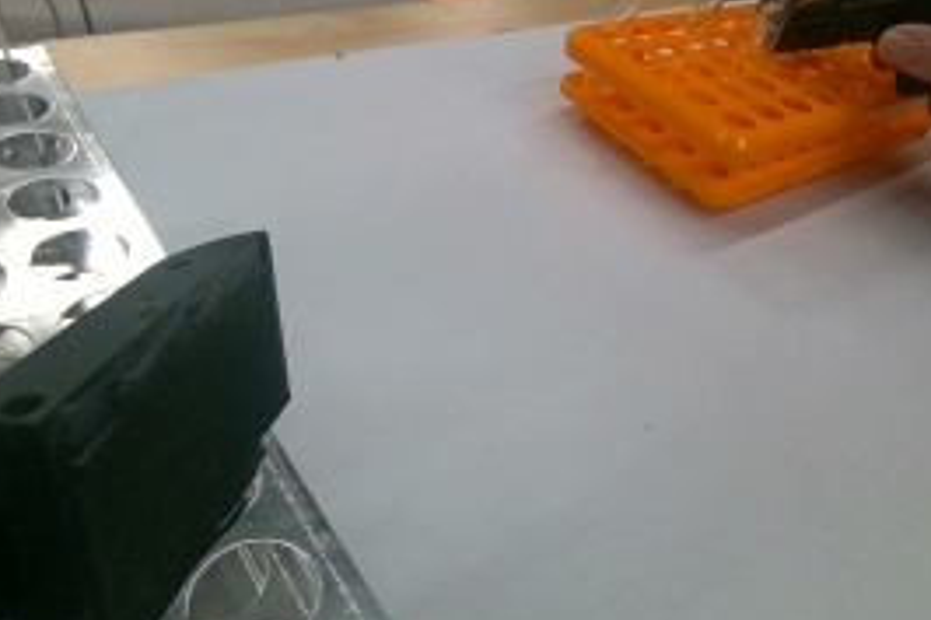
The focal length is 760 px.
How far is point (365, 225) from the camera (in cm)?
31.2
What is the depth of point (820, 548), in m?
0.231
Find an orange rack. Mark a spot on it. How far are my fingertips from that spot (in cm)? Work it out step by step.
Where the fingertips would meet: pixel (641, 258), depth ≈ 11.2 cm
Orange rack: pixel (740, 117), depth ≈ 35.5 cm
Forward = object depth − fingertip depth = 35.5 − 11.2 = 24.3 cm
Right of the fingertips ≈ 6.8 cm
Down from the fingertips ≈ -6.2 cm
Distance = √(forward² + right² + down²) = √(24.3² + 6.8² + (-6.2)²) = 26.0 cm
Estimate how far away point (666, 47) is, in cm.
40.5
